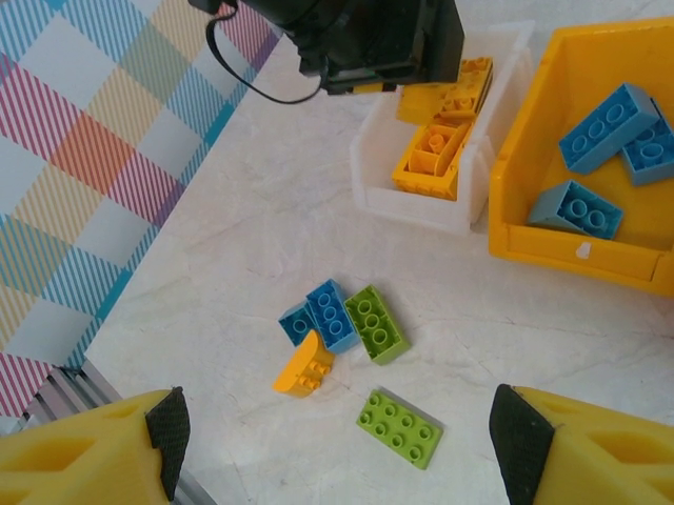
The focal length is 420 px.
Question: So how far away from us is the spot at (x=330, y=113) in this picture?
Answer: 21.8 inches

Question: Now find how far the spot at (x=240, y=306) is from the spot at (x=330, y=113).
Answer: 11.0 inches

Question: distance camera the spot at (x=621, y=163)
Answer: 12.7 inches

Question: How far away does the spot at (x=333, y=343) sit from the point where this was shot?
Answer: 14.8 inches

Question: I want to know how far the spot at (x=240, y=306) is from the camera.
Answer: 18.9 inches

Question: Which one is closer to the lens, the spot at (x=156, y=398) or the spot at (x=277, y=295), in this image?
Answer: the spot at (x=156, y=398)

Question: What distance separates the spot at (x=277, y=295) from the spot at (x=26, y=446)?
Answer: 15.4 inches

Question: What's the straight distance from the spot at (x=156, y=398) over to the spot at (x=333, y=343)?
Answer: 11.8 inches

